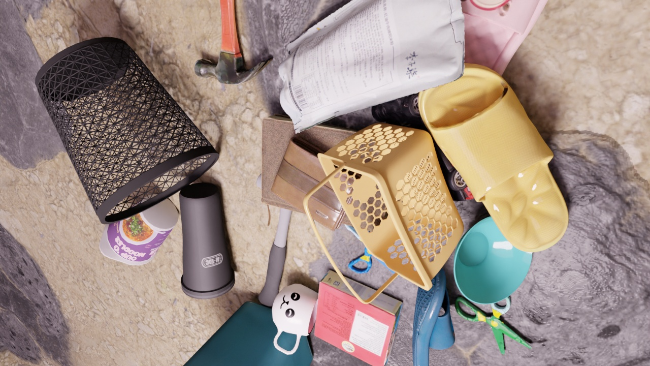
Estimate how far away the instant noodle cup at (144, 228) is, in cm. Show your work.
Opposite edges: (99, 249), (179, 215)
Actual size ≈ 17.8 cm
Size in pixels = √((179 − 99)² + (249 − 215)²) = 87 px
Focal length ≈ 470 px
Depth = focal length × actual size ÷ size in pixels = 470 × 17.8 ÷ 87 = 96.2 cm
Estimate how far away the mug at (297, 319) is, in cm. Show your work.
Opposite edges: (296, 283), (290, 355)
Actual size ≈ 13.1 cm
Size in pixels = √((296 − 290)² + (355 − 283)²) = 72 px
Depth = focal length × actual size ÷ size in pixels = 470 × 13.1 ÷ 72 = 85.5 cm
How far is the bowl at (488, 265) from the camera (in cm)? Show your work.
Opposite edges: (510, 242), (463, 296)
Actual size ≈ 9.5 cm
Size in pixels = √((510 − 463)² + (296 − 242)²) = 72 px
Depth = focal length × actual size ÷ size in pixels = 470 × 9.5 ÷ 72 = 62.0 cm
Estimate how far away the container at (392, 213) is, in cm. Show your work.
Opposite edges: (367, 126), (427, 290)
Actual size ≈ 21.2 cm
Size in pixels = √((427 − 367)² + (290 − 126)²) = 175 px
Depth = focal length × actual size ÷ size in pixels = 470 × 21.2 ÷ 175 = 56.9 cm
